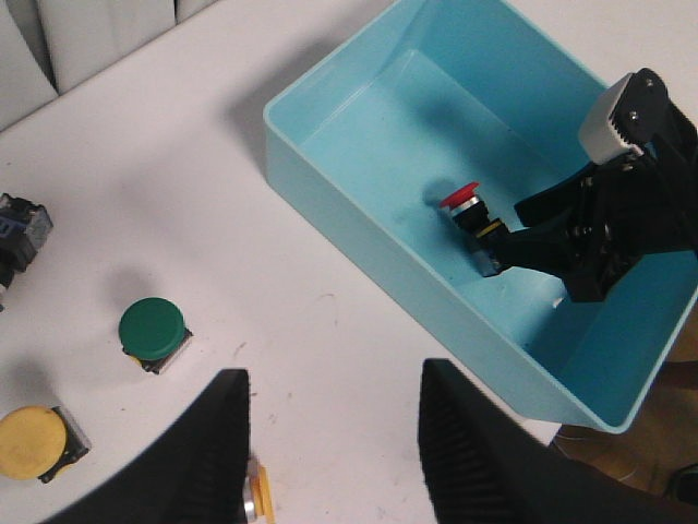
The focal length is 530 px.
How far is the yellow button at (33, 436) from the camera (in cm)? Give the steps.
Real size ≈ 3.6 cm
Edge pixels: (33, 406), (33, 477)
Apparent size = 477 - 406 = 71 px
Distance from the camera = focal length · real size / apparent size = 530 · 3.6 / 71 = 26.9 cm
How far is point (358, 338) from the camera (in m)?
0.43
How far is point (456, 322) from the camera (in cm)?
38.2
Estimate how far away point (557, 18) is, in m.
0.60
